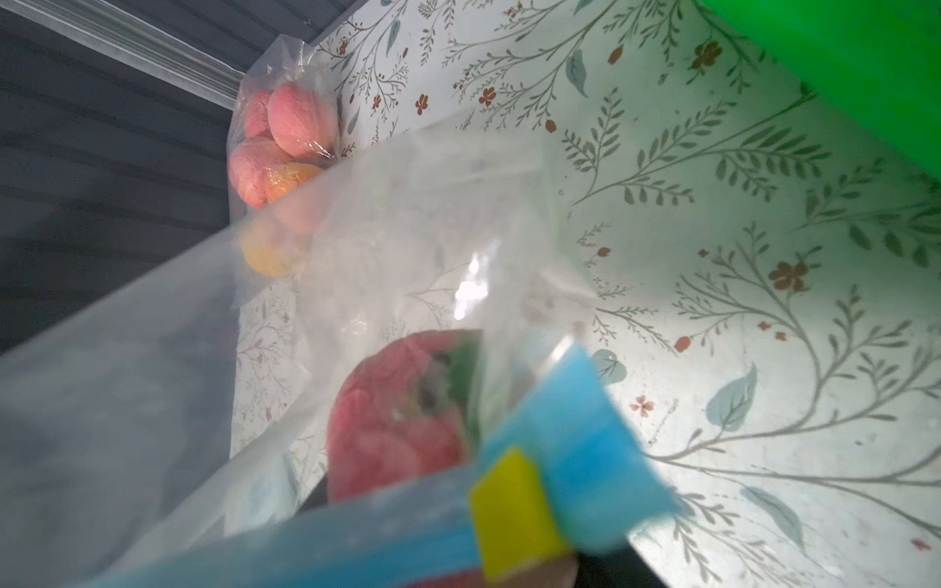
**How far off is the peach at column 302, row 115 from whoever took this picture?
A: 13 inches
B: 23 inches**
A

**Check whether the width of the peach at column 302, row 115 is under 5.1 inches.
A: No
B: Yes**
B

